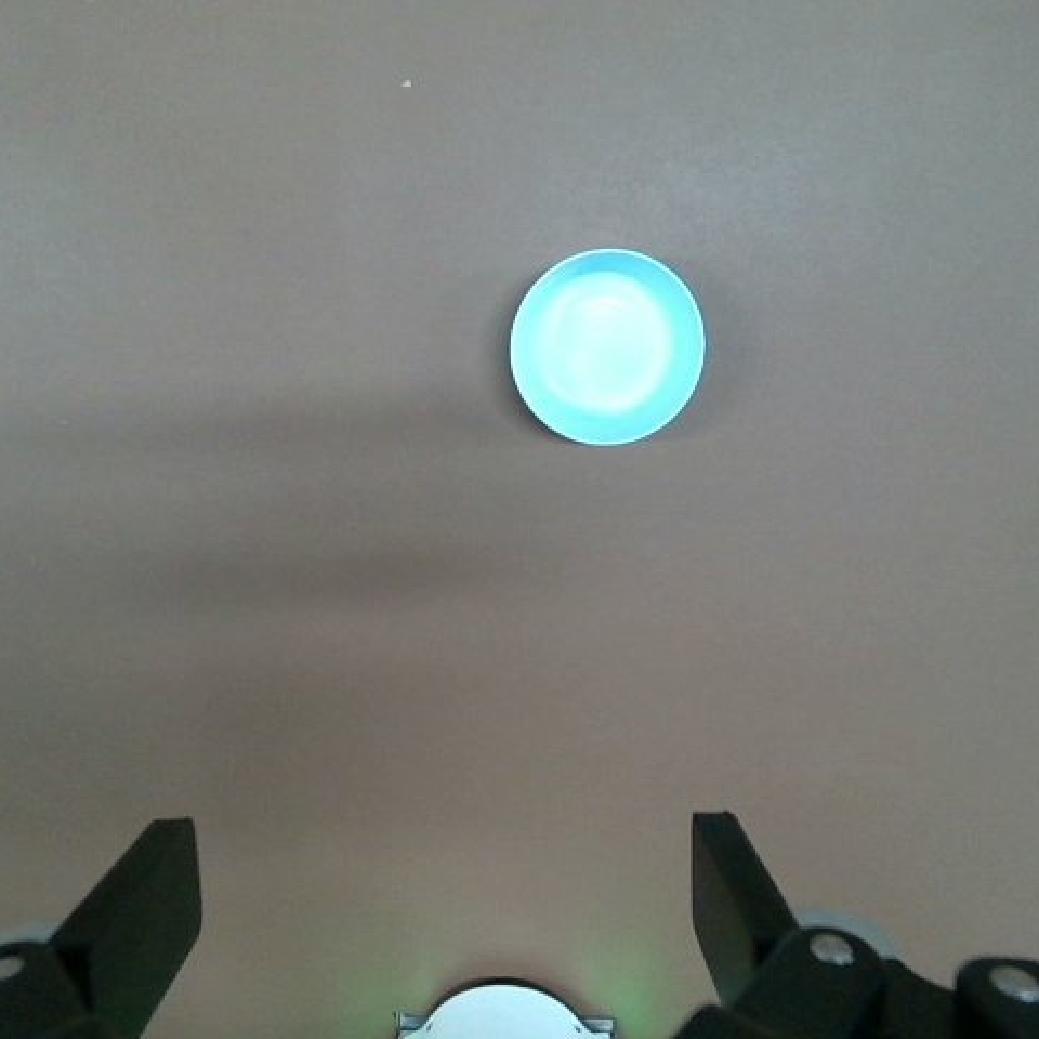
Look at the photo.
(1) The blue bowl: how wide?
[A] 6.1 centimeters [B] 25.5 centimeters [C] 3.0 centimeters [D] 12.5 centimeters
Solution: [D]
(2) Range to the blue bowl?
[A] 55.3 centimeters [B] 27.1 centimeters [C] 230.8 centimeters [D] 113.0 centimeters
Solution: [A]
